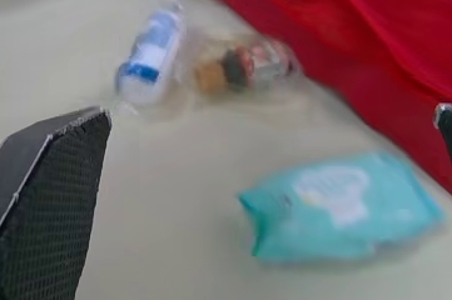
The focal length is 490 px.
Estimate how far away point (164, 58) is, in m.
0.312
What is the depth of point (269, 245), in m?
0.239
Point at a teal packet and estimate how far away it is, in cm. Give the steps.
Position in the image: (348, 208)
Edges: (331, 161), (353, 259)
Size in pixels = sqrt((353 - 331)^2 + (259 - 161)^2) = 100 px
Physical size: about 5.0 cm
Depth = focal length * physical size / size in pixels = 490 * 5.0 / 100 = 24.5 cm
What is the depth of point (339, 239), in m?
0.243
